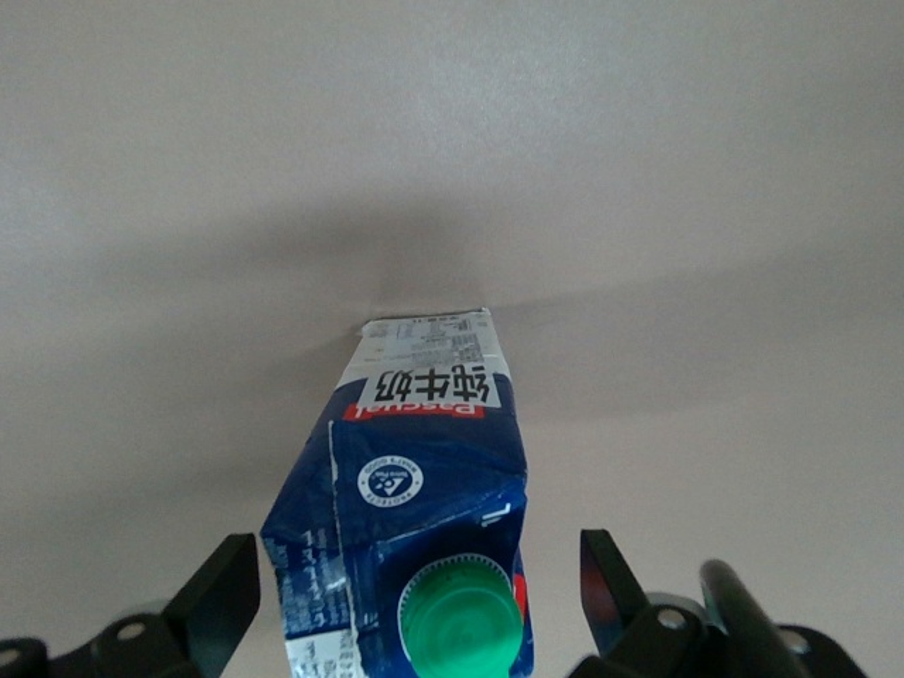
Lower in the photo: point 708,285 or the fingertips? the fingertips
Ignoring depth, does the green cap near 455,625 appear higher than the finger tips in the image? no
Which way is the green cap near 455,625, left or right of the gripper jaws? right
